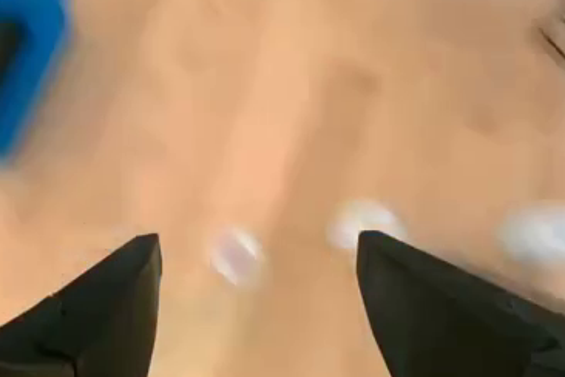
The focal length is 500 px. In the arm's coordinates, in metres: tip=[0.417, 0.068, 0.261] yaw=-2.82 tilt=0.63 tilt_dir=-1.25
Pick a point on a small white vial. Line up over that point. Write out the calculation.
Small white vial: at (235, 254)
Spot straight below the gripper: (230, 290)
Error right in the image ≈ 0.003 m
Error up in the image ≈ 0.025 m
Image right, in the arm's axes = (cos(yaw), sin(yaw)) = (cos(-2.82), sin(-2.82)) = (-0.949, -0.316)
Image up, in the arm's axes = (-sin(yaw), cos(yaw)) = (0.316, -0.949)
Move = error right * image right + error up * image up = 0.003 * (-0.949, -0.316) + 0.025 * (0.316, -0.949) = (0.005, -0.025) m
Target = tip + move = (0.417, 0.068) + (0.005, -0.025) = (0.422, 0.043) m
Distance to move = sqrt(0.005^2 + (-0.025)^2) = 0.025 m
Lined up to begin with (within 0.02 m)? 0.025 >= 0.02, so no
